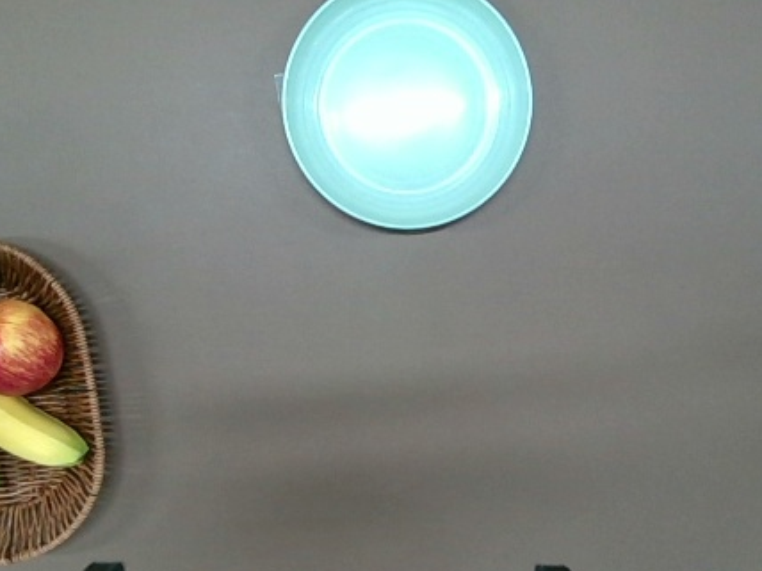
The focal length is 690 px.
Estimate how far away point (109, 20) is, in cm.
55.3
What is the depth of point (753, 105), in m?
0.568
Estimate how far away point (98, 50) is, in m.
0.556
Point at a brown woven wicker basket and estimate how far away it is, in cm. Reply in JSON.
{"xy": [40, 506], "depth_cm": 58.9}
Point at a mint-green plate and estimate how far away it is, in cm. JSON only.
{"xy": [408, 88], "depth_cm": 55.5}
